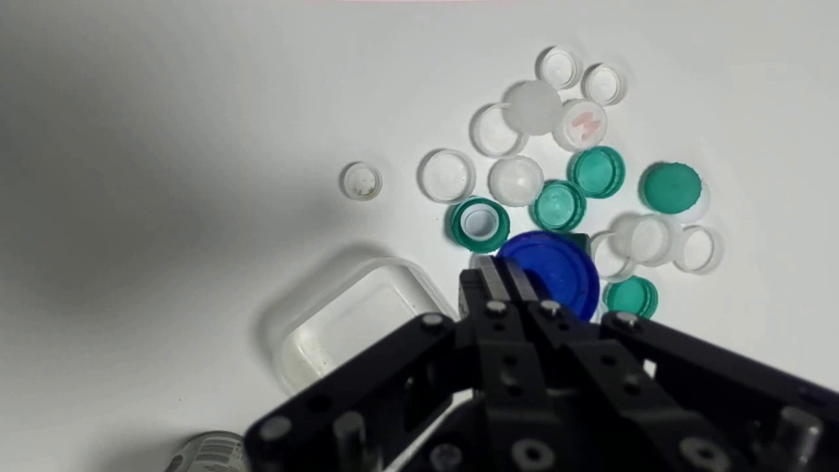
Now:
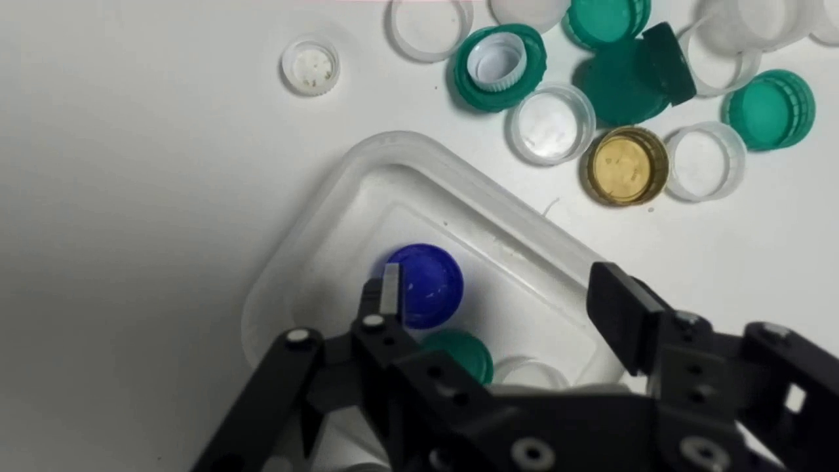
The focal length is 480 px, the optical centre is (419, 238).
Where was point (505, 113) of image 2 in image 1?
[474, 249]
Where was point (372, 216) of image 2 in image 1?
[368, 289]
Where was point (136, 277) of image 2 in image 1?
[201, 281]
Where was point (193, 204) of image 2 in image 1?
[255, 245]
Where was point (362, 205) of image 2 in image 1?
[364, 279]
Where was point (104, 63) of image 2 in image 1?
[225, 134]
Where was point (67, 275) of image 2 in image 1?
[155, 266]
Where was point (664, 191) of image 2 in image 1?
hidden
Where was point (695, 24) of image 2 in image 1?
[608, 233]
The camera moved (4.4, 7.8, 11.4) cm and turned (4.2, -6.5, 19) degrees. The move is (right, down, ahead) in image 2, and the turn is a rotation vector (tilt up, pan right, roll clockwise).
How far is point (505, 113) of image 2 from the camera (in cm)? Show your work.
Match in image 1: (474, 249)
Lens distortion: small
Without the rotation = (474, 249) rotated by (-4.2, 6.5, -19) degrees = (536, 256)
Disparity in y = 256 - 113 = 143 px
Pixels from centre = 256 - 238 = 18 px
Depth = (focal length × move down - pixels from centre × move ahead) / disparity = (480 × 7.8 - 18 × 11.4) / 143 = (3744 - 205.2) / 143 = 3538.8 / 143 = 24.7 cm
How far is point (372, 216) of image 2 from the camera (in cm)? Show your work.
Match in image 1: (368, 289)
Lens distortion: small
Without the rotation = (368, 289) rotated by (-4.2, 6.5, -19) degrees = (447, 329)
Disparity in y = 329 - 216 = 113 px
Pixels from centre = 329 - 238 = 91 px
Depth = (focal length × move down - pixels from centre × move ahead) / disparity = (480 × 7.8 - 91 × 11.4) / 113 = (3744 - 1037.4) / 113 = 2706.6 / 113 = 24.0 cm
